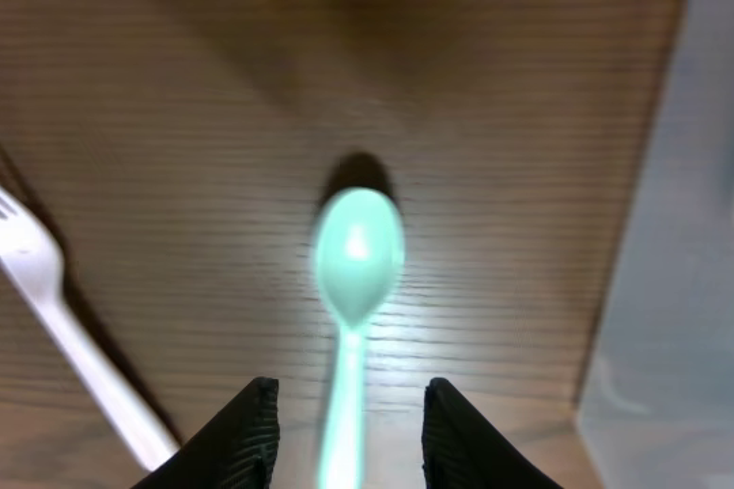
**Question:** To keep the white plastic fork @ <11, 231> from colliding with the mint green spoon @ <359, 235>, which sideways direction in the image should it not be moved, left or right?
**Answer:** Right.

**Question:** If a divider is placed between the white plastic fork @ <11, 231> and the mint green spoon @ <359, 235>, on which side of it in the image does the white plastic fork @ <11, 231> end up, left or right?
**Answer:** Left.

